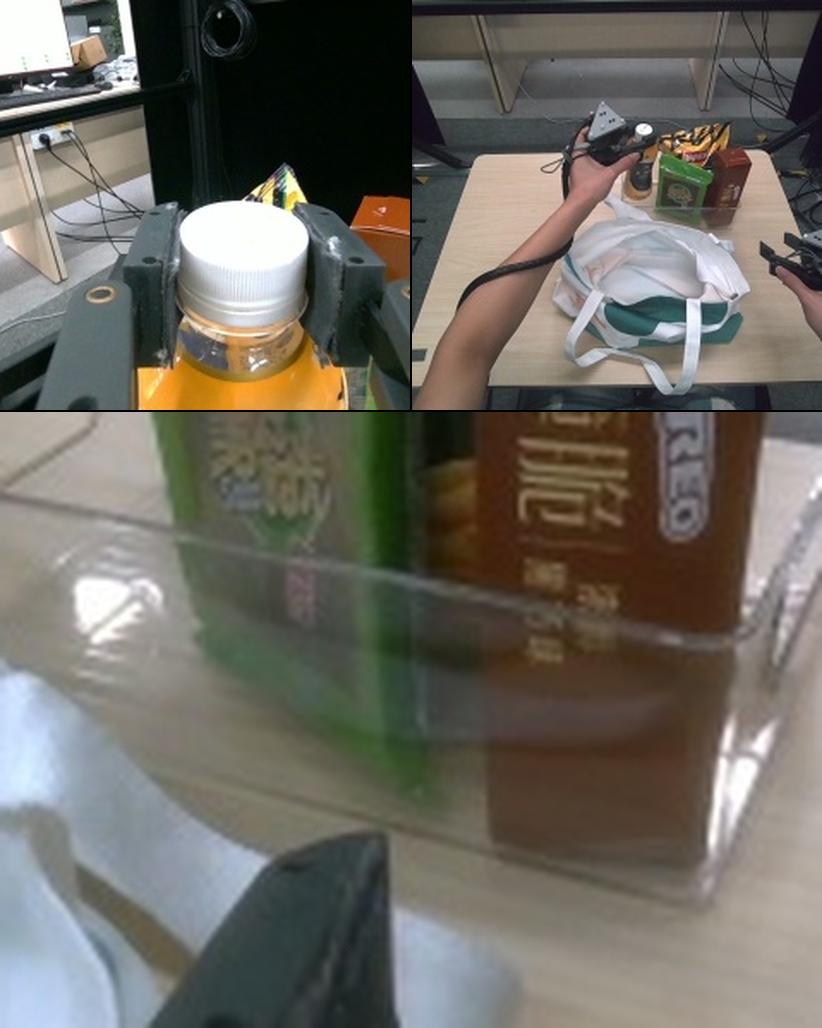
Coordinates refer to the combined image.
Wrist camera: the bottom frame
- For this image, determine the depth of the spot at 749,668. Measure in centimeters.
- 24.2 cm
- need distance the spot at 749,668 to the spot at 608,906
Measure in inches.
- 2.8 in
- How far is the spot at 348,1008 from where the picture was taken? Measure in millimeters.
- 84 mm
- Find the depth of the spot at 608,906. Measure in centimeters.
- 28.0 cm
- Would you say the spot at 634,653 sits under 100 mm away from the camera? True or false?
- False
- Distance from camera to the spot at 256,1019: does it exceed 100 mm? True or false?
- False
